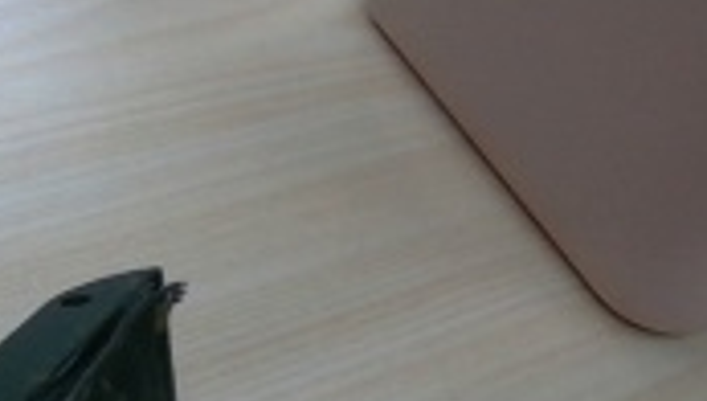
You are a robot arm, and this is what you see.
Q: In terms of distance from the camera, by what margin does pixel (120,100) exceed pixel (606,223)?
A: 4.0cm
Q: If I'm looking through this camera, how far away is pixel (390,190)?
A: 22.0cm
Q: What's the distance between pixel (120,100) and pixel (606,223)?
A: 12.3cm
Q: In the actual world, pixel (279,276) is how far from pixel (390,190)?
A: 3.9cm
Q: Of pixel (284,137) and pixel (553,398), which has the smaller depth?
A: pixel (553,398)
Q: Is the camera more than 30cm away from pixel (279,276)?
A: no
